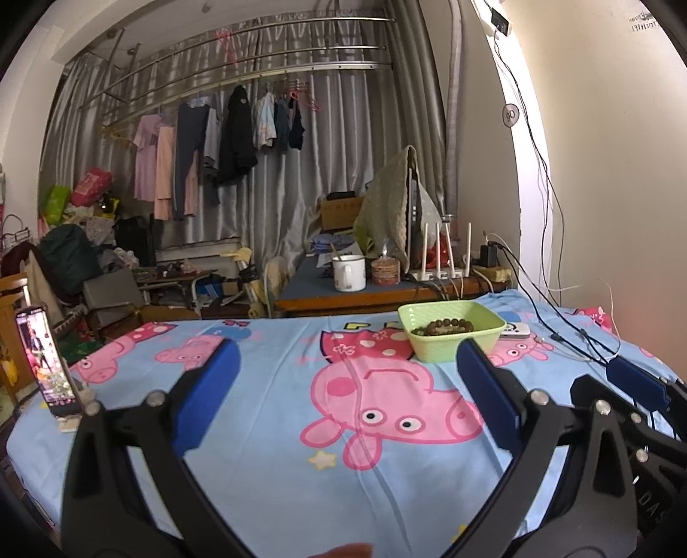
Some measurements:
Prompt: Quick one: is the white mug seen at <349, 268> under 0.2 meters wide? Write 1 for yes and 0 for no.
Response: 1

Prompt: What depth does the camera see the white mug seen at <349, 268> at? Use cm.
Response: 67.3 centimeters

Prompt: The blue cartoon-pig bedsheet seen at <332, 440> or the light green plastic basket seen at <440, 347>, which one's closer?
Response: the blue cartoon-pig bedsheet

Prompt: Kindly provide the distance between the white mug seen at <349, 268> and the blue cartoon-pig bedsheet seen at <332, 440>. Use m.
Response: 0.471 meters

